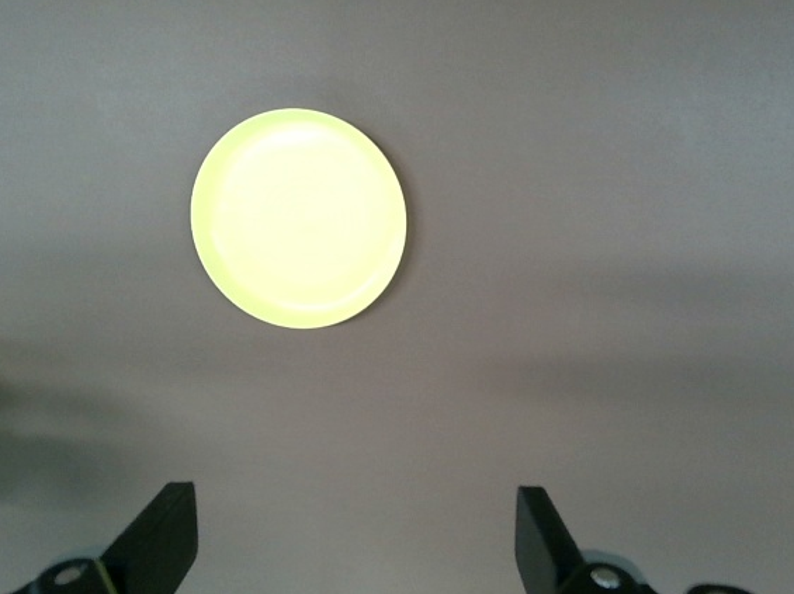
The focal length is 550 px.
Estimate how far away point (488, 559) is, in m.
0.539
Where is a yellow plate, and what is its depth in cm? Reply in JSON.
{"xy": [298, 221], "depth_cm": 47.2}
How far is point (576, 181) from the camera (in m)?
0.452
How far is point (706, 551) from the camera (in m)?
0.517
